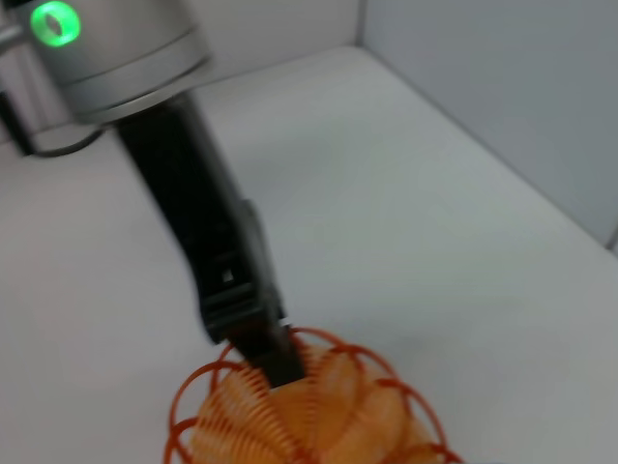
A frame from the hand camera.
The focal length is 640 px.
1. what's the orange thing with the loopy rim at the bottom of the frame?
a woven basket
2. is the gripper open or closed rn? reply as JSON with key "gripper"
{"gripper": "closed"}
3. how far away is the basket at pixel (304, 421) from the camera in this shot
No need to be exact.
0.32 m
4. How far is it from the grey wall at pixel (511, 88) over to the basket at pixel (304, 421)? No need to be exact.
0.41 m
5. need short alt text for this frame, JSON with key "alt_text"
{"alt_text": "Robot gripper with black fingers at an orange woven basket on a white surface"}
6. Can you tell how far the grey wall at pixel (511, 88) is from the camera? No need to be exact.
0.60 m
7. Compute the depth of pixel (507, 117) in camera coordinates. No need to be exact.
0.62 m
